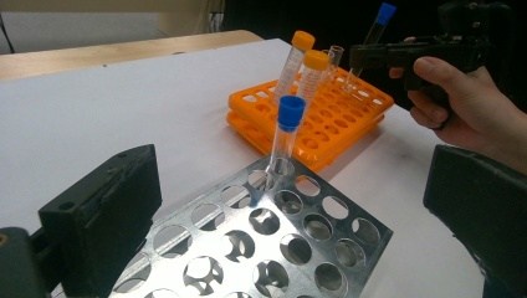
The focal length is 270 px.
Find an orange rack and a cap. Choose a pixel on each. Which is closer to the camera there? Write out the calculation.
Orange rack: at (343, 114), depth ≈ 33.3 cm
Cap: at (291, 107), depth ≈ 16.0 cm
Depths: 16.0 < 33.3
Answer: cap
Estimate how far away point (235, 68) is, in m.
0.460
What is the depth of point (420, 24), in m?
0.935
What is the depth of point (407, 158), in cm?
38.4
